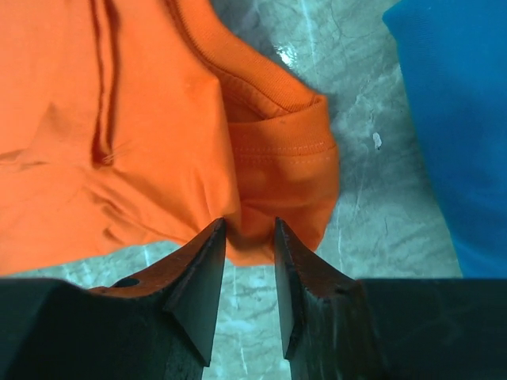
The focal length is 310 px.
[request] If we only count the gripper's forward direction, how far is the point at x=289, y=146 from the fingertips in m? No need to be exact.
[reply] 0.03 metres
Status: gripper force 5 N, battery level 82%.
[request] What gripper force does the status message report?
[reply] 5 N
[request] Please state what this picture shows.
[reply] The picture shows a black two-fingered gripper positioned at a piece of orange fabric on a greyish surface, with a blue item to the right.
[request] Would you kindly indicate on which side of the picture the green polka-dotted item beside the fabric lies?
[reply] The item beside the fabric is on the right, but it is plain blue rather than green and polka-dotted.
[request] Should the hand be moved left or right to match up with the point at x=289, y=146?
[reply] right
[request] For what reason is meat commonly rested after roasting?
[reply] Resting helps the meat retain its juices when it is carved.
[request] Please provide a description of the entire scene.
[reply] A folded piece of orange fabric with visible stitching lies on a mottled grey-green surface. A plain blue item occupies the right side of the view. Two dark gripper fingers extend from the bottom edge towards the orange fabric.
